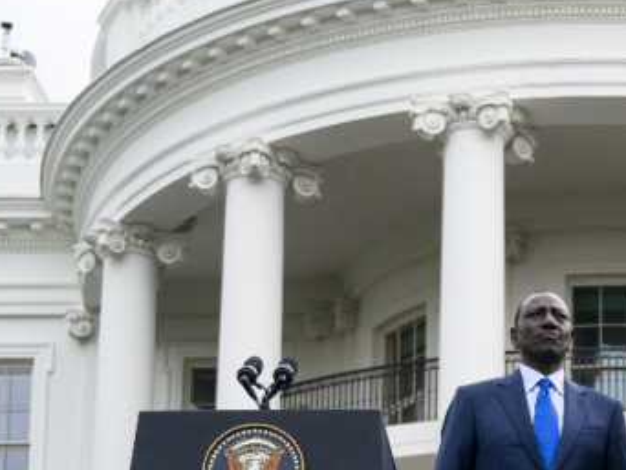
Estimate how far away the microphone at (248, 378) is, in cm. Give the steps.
Edges: (257, 355), (254, 404)
Real span across the view: about 20.9 cm
Apparent span = sqrt((257 - 254)^2 + (404 - 355)^2) = 49 px
Focal length: about 2180 px
Depth = focal length * real span / apparent span = 2180 * 20.9 / 49 = 929.8 cm
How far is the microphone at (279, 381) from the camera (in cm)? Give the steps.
Edges: (293, 358), (265, 409)
Real span across the view: about 25.0 cm
Apparent span = sqrt((293 - 265)^2 + (409 - 358)^2) = 58 px
Depth = focal length * real span / apparent span = 2180 * 25.0 / 58 = 939.7 cm
